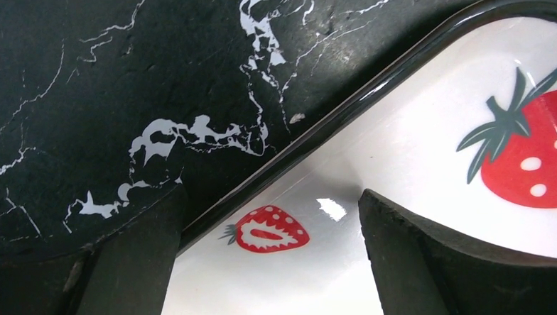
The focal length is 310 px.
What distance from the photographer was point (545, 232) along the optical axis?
0.162m

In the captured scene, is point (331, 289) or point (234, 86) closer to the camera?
point (234, 86)

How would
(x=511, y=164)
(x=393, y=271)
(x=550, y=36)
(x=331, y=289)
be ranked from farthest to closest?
(x=331, y=289)
(x=511, y=164)
(x=550, y=36)
(x=393, y=271)

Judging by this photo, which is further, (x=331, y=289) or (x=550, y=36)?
(x=331, y=289)

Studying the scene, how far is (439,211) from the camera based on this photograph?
15.6 centimetres

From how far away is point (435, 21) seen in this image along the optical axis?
0.125m

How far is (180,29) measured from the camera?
12.4cm

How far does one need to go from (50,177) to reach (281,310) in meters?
0.142

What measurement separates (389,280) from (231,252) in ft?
0.280

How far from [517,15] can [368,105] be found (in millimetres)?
68

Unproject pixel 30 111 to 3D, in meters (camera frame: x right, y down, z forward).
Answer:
(-0.111, -0.021, 0.135)

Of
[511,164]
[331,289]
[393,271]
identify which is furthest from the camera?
[331,289]

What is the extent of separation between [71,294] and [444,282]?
0.086 m

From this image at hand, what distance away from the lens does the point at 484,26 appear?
12.4 centimetres

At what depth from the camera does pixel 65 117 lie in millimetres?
136

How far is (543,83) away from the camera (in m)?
0.132

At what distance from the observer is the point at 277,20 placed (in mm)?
124

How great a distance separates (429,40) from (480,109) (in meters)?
0.043

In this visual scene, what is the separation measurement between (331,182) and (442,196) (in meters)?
0.056

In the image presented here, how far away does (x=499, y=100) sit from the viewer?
135mm

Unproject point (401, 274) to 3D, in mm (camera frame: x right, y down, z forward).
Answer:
(39, 37, 97)

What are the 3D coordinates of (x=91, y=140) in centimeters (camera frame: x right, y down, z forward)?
(-8.7, -0.8, 14.1)

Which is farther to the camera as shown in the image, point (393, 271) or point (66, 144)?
point (66, 144)
